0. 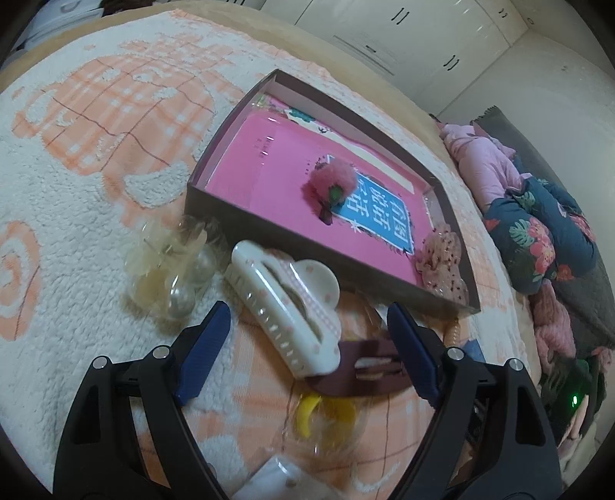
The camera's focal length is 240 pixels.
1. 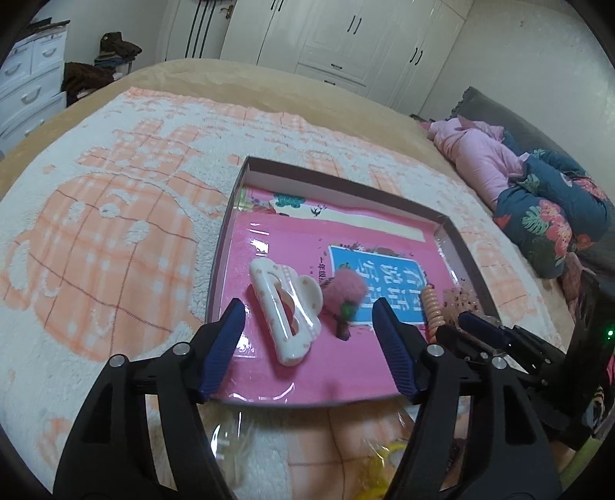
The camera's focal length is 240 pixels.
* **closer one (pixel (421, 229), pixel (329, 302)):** pixel (329, 302)
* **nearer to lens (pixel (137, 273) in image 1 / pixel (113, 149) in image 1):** pixel (137, 273) in image 1
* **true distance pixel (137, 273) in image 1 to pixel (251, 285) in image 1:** 9.2 centimetres
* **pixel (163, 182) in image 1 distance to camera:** 21.7 centimetres
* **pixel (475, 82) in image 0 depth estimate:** 177.5 centimetres
